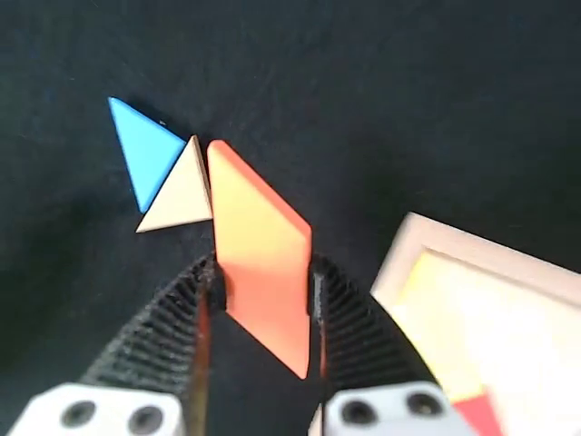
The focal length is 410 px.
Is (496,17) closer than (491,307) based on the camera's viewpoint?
Yes

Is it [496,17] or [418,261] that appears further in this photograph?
[418,261]

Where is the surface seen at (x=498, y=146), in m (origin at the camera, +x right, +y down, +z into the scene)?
(0.087, -0.027, 0.169)

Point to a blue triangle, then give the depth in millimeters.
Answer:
(144,150), 181 millimeters

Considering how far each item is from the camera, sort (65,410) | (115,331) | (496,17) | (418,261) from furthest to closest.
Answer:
(115,331)
(418,261)
(496,17)
(65,410)

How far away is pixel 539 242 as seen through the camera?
0.176 meters

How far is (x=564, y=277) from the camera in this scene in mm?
176

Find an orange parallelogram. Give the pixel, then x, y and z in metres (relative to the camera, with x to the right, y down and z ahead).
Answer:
[258, 245], at (-0.008, 0.010, 0.128)

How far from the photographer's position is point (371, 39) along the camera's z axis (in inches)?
6.76

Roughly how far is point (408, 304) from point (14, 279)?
0.191 meters

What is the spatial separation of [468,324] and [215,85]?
156mm

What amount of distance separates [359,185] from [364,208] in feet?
0.034

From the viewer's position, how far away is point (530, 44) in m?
0.159

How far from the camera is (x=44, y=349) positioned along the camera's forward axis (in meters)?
0.214

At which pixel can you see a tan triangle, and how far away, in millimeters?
[179,198], 183 millimeters

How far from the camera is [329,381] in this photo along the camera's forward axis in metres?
0.083

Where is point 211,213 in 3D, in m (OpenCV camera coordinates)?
(-0.033, 0.001, 0.184)

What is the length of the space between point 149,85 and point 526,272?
184 mm

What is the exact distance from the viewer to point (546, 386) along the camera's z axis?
191 millimetres

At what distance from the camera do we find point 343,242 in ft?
0.620
